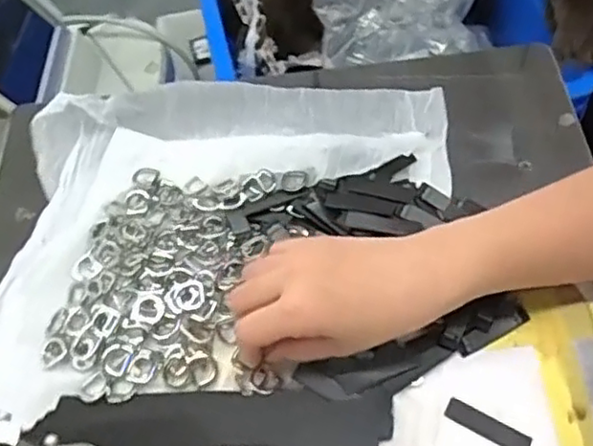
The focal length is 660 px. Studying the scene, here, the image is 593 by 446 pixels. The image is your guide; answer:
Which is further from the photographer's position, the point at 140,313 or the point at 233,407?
the point at 140,313

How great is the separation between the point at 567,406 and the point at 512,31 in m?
0.545

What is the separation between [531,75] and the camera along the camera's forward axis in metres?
0.518

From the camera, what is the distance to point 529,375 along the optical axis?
405 mm

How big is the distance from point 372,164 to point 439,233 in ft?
0.303

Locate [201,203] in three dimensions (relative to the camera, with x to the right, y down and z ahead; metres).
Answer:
(-0.069, -0.015, 0.490)

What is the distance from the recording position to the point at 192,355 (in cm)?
42.8

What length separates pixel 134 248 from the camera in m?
0.476

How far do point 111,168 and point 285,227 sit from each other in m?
0.142

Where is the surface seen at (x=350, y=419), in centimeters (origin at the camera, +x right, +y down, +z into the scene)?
(3.2, 11.5, 39.5)

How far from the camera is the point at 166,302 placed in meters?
0.452

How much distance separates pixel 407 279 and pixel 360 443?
0.336 feet

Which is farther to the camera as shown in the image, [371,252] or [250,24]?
[250,24]

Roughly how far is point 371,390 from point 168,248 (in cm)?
17.3

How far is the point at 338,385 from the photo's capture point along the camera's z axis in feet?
1.321

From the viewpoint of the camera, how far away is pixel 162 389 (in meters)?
0.425

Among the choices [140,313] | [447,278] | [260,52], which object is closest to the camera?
[447,278]

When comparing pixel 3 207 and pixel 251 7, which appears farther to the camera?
pixel 251 7

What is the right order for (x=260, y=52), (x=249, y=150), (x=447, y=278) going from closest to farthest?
(x=447, y=278) < (x=249, y=150) < (x=260, y=52)

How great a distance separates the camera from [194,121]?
51.6 centimetres

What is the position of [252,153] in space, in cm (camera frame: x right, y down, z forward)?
(-3.3, -5.3, 50.5)

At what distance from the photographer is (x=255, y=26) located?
0.729m

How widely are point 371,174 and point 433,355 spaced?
0.132 m
